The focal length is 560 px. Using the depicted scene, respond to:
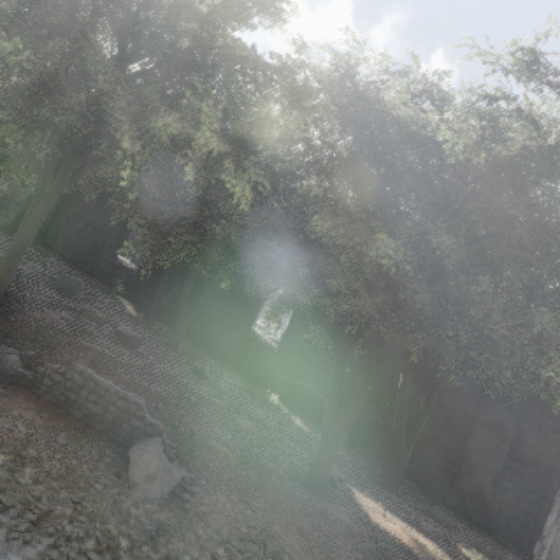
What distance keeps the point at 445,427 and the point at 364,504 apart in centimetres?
964

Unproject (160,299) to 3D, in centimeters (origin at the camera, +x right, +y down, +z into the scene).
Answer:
(-528, 67, 2526)

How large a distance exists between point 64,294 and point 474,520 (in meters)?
18.1

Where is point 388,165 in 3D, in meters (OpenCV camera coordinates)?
(2.57, -2.75, 13.01)

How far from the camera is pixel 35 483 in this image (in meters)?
10.4

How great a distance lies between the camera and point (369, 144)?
13.1 meters

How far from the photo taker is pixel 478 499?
79.8ft

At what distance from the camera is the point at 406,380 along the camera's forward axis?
2037 centimetres

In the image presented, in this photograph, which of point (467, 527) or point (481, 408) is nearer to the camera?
point (467, 527)

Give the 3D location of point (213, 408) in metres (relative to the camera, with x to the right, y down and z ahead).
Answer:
(-1.95, 3.58, 17.26)

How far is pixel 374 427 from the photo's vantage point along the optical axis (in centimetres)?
2558

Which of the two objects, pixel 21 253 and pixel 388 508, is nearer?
pixel 21 253

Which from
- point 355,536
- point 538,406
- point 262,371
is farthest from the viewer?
point 262,371

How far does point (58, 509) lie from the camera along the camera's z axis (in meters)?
10.1

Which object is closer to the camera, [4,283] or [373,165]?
[373,165]

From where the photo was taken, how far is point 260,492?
1337 cm

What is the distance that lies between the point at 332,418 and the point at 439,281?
15.6 feet

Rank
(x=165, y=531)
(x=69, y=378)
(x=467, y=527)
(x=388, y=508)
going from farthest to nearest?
(x=467, y=527)
(x=388, y=508)
(x=69, y=378)
(x=165, y=531)

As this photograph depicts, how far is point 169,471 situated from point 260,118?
9.73 m

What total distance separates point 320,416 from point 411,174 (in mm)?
14477

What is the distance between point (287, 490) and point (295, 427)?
301 inches

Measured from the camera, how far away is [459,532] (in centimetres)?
2052

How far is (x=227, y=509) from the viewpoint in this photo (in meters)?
12.3
